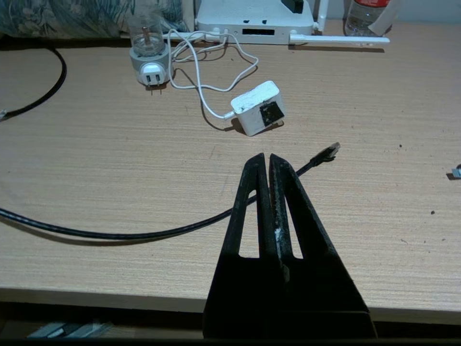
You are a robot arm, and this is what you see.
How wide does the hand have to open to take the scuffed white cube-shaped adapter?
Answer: 5.9 centimeters
